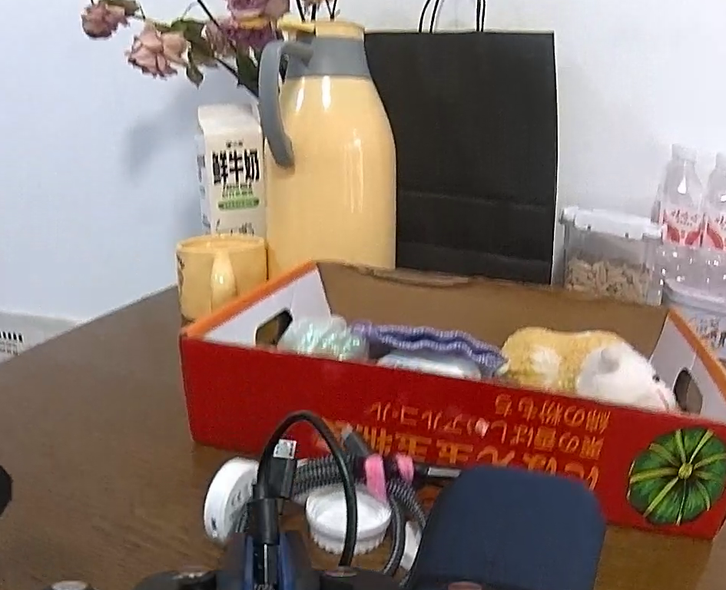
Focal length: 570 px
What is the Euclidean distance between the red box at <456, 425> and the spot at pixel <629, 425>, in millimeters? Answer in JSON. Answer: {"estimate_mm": 89}
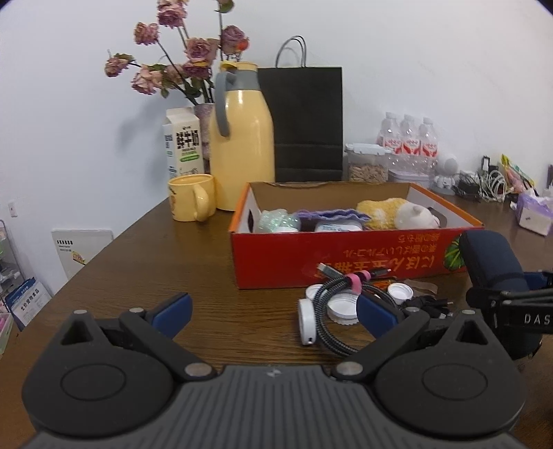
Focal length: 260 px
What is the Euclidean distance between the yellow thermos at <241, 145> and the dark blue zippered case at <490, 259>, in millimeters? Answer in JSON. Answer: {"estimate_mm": 444}
